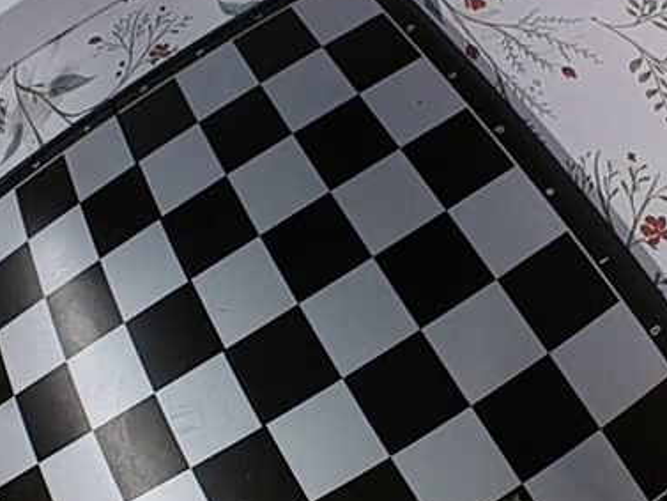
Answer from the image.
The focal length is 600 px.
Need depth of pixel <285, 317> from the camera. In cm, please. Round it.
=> It's roughly 22 cm from the lens.
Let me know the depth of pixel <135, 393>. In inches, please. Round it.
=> The camera is 9 in from pixel <135, 393>.
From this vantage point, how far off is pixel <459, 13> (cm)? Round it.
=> Around 26 cm.
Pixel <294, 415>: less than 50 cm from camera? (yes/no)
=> Yes.
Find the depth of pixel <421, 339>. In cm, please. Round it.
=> 20 cm.
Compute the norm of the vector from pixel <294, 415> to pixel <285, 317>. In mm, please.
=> Estimated: 35 mm.
